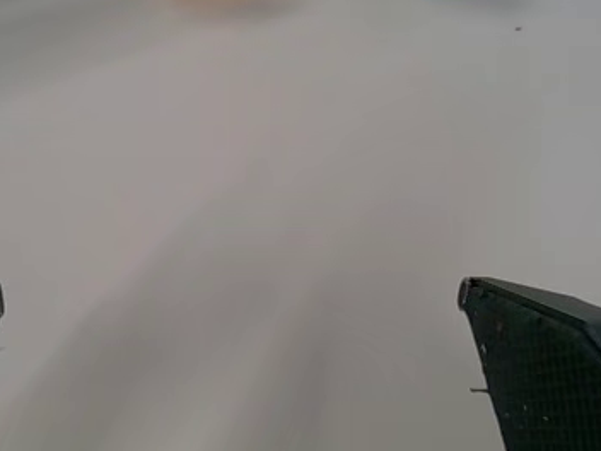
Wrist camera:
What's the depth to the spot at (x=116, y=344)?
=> 150 millimeters.
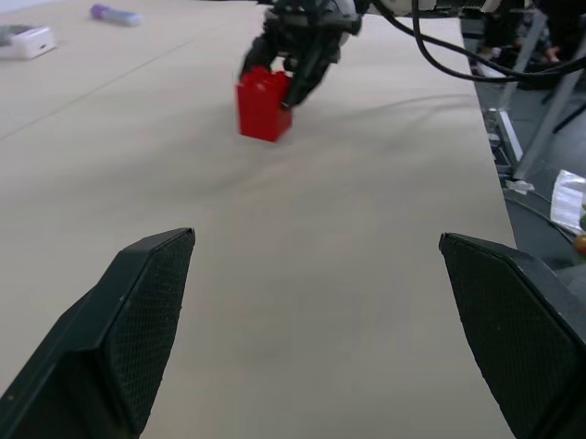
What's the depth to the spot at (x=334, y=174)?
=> 268 millimeters.
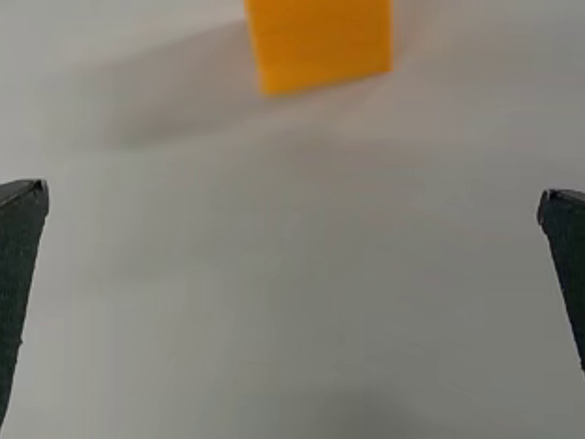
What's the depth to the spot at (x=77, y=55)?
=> 193 millimeters.
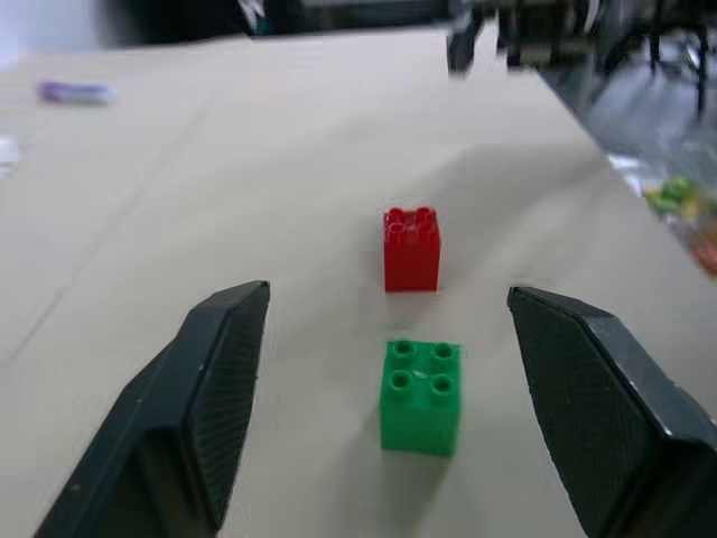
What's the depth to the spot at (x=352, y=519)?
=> 166 millimeters.
